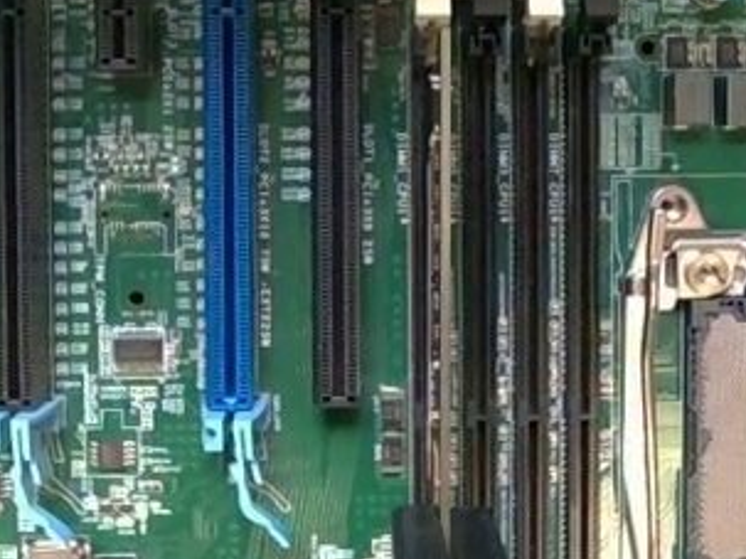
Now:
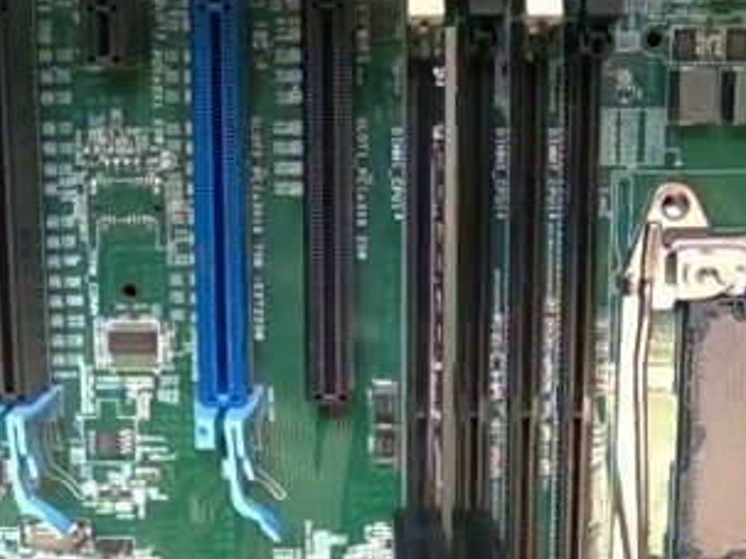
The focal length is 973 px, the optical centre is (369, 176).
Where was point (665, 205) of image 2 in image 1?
[664, 208]
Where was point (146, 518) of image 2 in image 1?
[148, 533]
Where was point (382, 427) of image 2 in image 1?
[389, 434]
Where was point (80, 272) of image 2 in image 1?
[86, 278]
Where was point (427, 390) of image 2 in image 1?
[431, 392]
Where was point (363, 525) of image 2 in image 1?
[369, 538]
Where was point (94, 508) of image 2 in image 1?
[95, 524]
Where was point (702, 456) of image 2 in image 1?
[709, 460]
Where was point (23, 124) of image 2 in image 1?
[35, 129]
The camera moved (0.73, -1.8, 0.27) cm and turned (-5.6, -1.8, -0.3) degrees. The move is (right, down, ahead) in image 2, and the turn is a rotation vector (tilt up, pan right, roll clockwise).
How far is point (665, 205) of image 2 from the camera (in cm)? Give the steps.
Match in image 1: (664, 208)
Lens distortion: small
Without the rotation = (664, 208) rotated by (5.6, 1.8, 0.3) degrees = (698, 114)
Disparity in y = 114 - 205 = -91 px
Pixels from centre = 114 - 176 = -62 px
Depth = (focal length · move down - pixels from centre · move ahead) / disparity = (973 · (-1.8) - (-62) · 0.27) / (-91) = (-1751.4 - (-16.74)) / (-91) = -1734.66 / (-91) = 19.1 cm
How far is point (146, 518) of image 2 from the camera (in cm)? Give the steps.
Match in image 1: (148, 533)
Lens distortion: small
Without the rotation = (148, 533) rotated by (5.6, 1.8, 0.3) degrees = (184, 426)
Disparity in y = 426 - 518 = -92 px
Pixels from centre = 426 - 176 = 250 px
Depth = (focal length · move down - pixels from centre · move ahead) / disparity = (973 · (-1.8) - 250 · 0.27) / (-92) = (-1751.4 - 67.5) / (-92) = -1818.9 / (-92) = 19.8 cm
